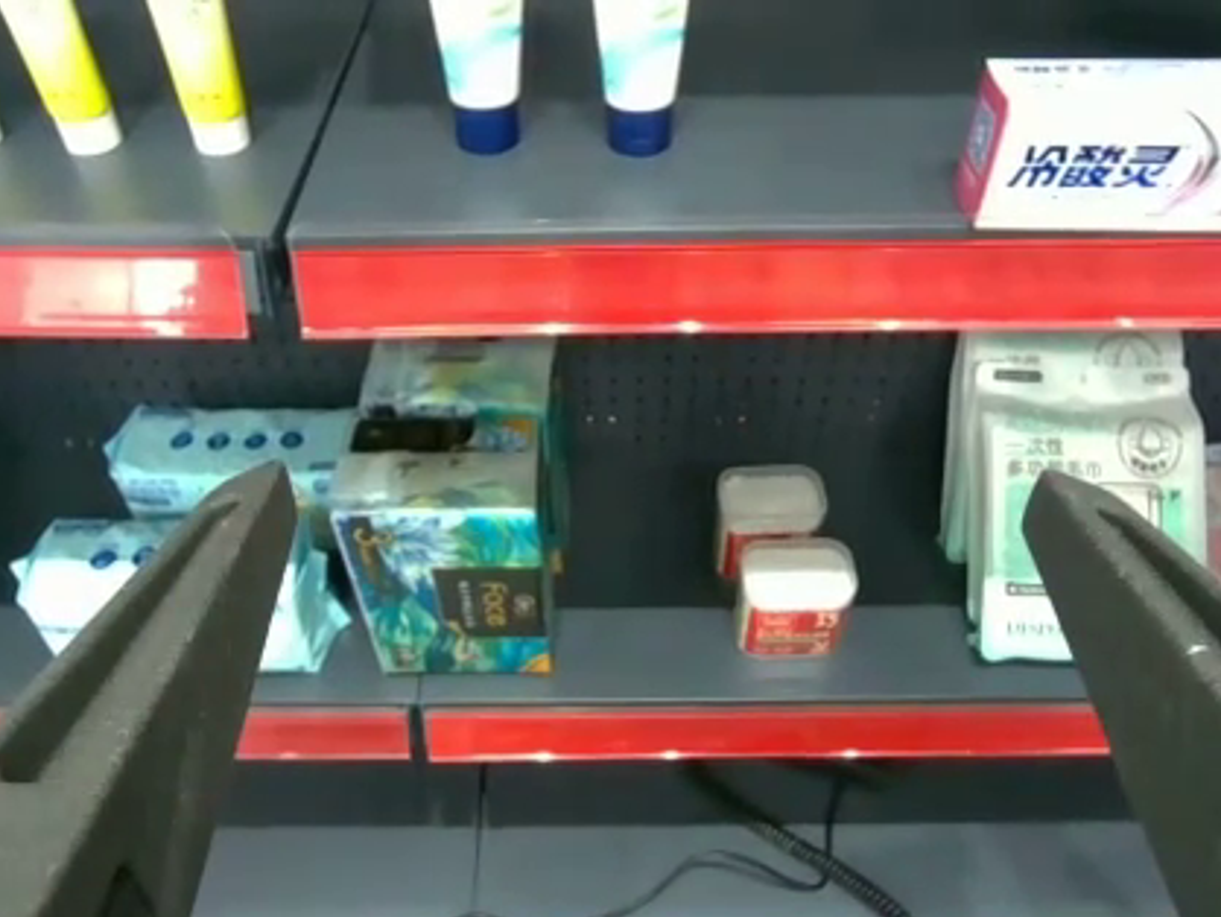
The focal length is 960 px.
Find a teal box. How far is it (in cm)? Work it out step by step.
Position in the image: (436, 524)
Endpoints: (346, 563), (544, 563)
Apparent size = 544 - 346 = 198 px
Physical size ≈ 13.0 cm
Depth = focal length · physical size / apparent size = 960 · 13.0 / 198 = 63.0 cm
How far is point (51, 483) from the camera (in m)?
0.851
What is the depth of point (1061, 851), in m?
1.014
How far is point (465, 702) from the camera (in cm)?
70.2
